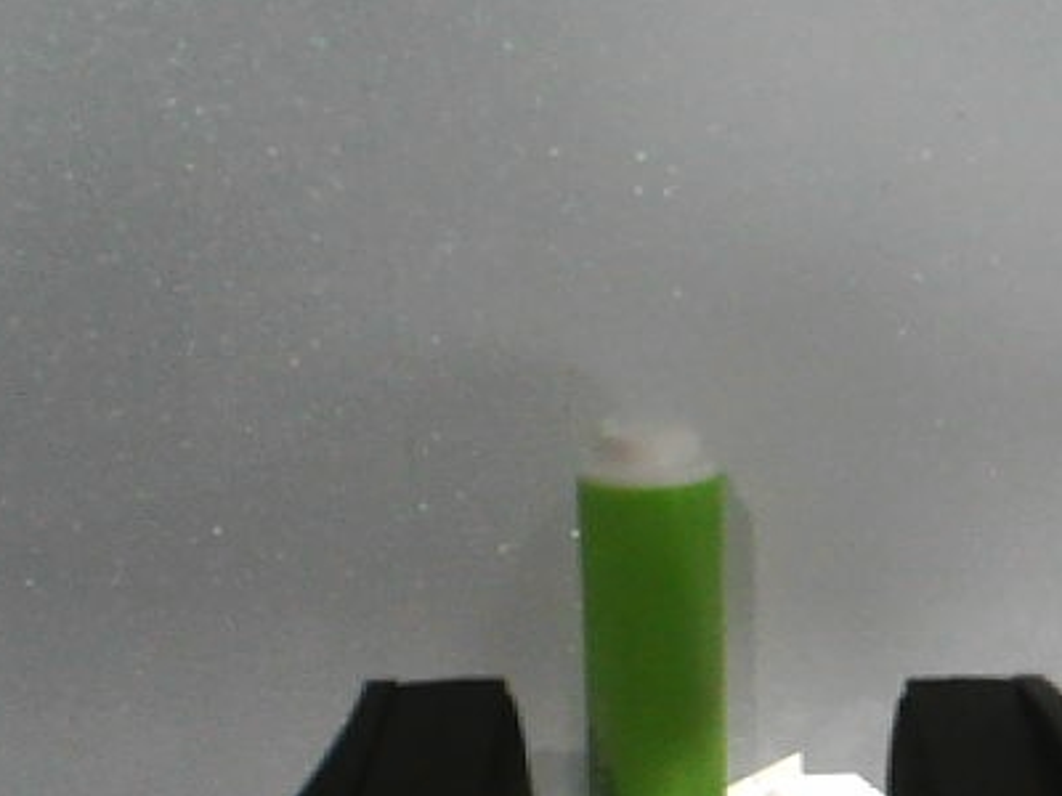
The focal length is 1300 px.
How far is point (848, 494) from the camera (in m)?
0.153
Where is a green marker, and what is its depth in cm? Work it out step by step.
Location: (651, 494)
Edge pixels: (591, 763), (726, 761)
Size in the image = √((726 − 591)² + (763 − 761)²) = 135 px
Physical size ≈ 1.5 cm
Distance = focal length × physical size / size in the image = 1300 × 1.5 / 135 = 14.4 cm
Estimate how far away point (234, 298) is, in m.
0.147
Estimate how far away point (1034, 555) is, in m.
0.155
